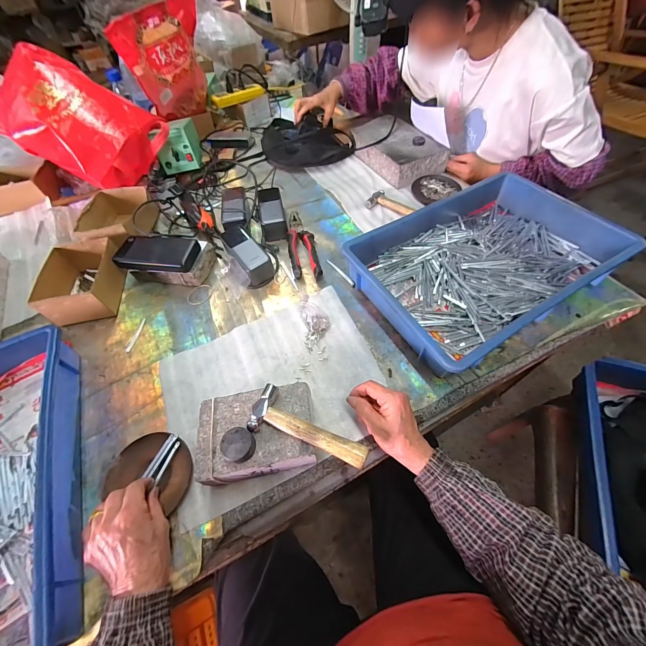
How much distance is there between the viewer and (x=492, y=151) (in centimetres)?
78.0

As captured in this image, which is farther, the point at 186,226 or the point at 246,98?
the point at 246,98

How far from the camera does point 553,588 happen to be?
0.921 feet

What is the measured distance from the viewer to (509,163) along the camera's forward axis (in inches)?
30.08

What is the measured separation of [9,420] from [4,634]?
0.901 ft

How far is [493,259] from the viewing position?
57.2 centimetres

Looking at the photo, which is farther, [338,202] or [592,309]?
[338,202]

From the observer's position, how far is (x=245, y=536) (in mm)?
379

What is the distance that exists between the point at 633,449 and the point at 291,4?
66.89 inches

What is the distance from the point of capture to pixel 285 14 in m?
1.198

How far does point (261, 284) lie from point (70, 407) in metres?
0.366

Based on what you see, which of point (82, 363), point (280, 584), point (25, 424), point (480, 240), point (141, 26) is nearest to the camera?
point (280, 584)

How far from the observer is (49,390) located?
1.377ft

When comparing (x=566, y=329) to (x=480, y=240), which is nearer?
(x=566, y=329)

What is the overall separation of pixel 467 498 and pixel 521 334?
0.997 feet

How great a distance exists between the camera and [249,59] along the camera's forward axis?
3.696ft

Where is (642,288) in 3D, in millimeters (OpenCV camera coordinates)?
(1557, -169, 1452)

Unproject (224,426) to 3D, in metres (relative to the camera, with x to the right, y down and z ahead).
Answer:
(-0.128, 0.135, 0.388)

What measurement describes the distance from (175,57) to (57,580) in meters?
1.079

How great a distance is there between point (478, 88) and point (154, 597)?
1.044 m

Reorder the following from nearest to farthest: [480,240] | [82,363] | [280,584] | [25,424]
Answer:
[280,584], [25,424], [82,363], [480,240]

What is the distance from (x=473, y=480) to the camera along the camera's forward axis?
13.21 inches

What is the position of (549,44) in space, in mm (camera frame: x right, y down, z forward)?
(427, -526, 562)
